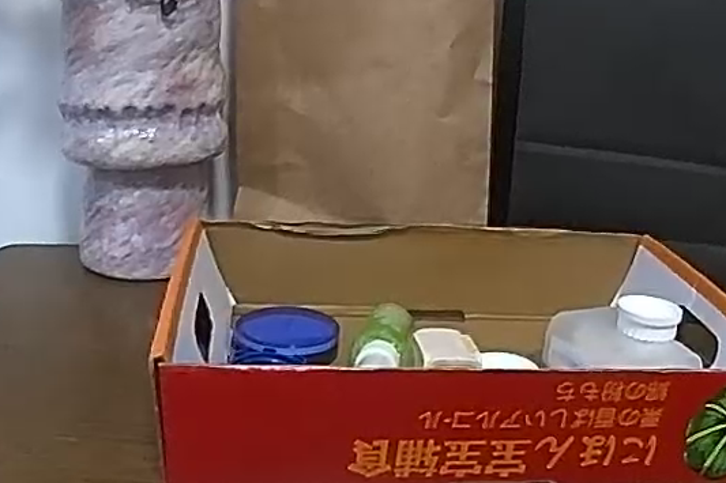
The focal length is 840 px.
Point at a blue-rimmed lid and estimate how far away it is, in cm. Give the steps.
Location: (274, 335)
Edges: (232, 335), (338, 337)
Size in the image = √((338 - 232)² + (337 - 335)²) = 106 px
True size ≈ 6.5 cm
Distance from the camera = focal length × true size / size in the image = 840 × 6.5 / 106 = 51.5 cm
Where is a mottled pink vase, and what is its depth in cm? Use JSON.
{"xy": [145, 40], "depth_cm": 54.9}
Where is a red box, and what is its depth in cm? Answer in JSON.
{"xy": [236, 427], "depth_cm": 37.0}
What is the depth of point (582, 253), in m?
0.573
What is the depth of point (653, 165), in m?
0.570
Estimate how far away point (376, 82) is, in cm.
60.7
